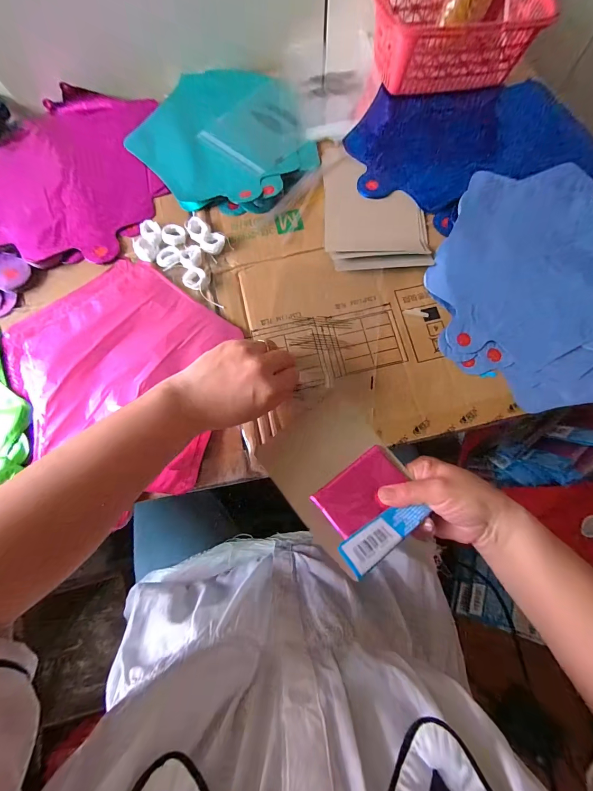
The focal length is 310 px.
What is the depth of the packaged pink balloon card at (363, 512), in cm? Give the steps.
Opposite edges: (350, 571), (428, 507)
Real size ≈ 9.4 cm
Size in pixels = √((428 − 350)² + (571 − 507)²) = 101 px
Distance from the camera = focal length × real size ÷ size in pixels = 310 × 9.4 ÷ 101 = 28.9 cm
